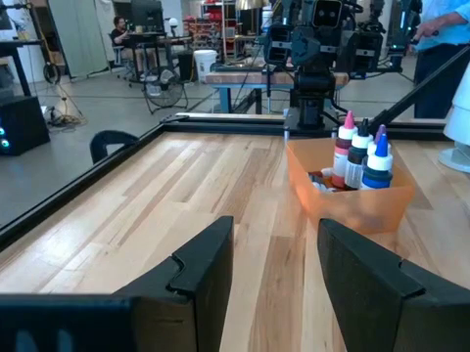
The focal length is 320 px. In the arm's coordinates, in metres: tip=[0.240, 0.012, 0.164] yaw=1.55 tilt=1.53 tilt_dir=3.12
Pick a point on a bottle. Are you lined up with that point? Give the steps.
Bottle: pixel (347, 130)
Where the gripper would land if lowered vertically: below the picture
Error right in the picture ≈ 0.130 m
Error up in the picture ≈ 0.378 m
Picture right, in the arm's axes = (cos(yaw), sin(yaw)) = (cos(1.55), sin(1.55)) = (0.021, 1.000)
Picture up, in the arm's axes = (-sin(yaw), cos(yaw)) = (-1.000, 0.021)
Move = error right × picture right + error up × picture up = 0.130 × (0.021, 1.000) + 0.378 × (-1.000, 0.021) = (-0.375, 0.138) m
Goal = tip + move = (0.240, 0.012) + (-0.375, 0.138) = (-0.135, 0.150) m
Distance to move = √((-0.375)² + 0.138²) = 0.400 m
Lined up (within 0.02 m)? 0.400 ≥ 0.02, so no
